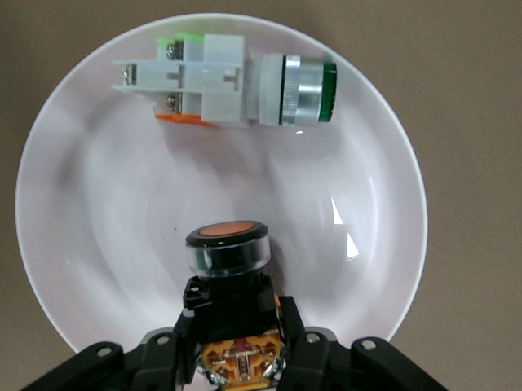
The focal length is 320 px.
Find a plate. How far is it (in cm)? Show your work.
Pixel: (117, 183)
Endpoints: (17, 185), (421, 176)
Size in the image = sqrt((421 - 17)**2 + (185 - 176)**2) = 404 px
Physical size ~ 17.8 cm
Depth = focal length * physical size / size in the image = 320 * 17.8 / 404 = 14.1 cm
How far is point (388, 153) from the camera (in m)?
0.136
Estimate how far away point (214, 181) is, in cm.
15.3
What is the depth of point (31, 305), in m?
0.173
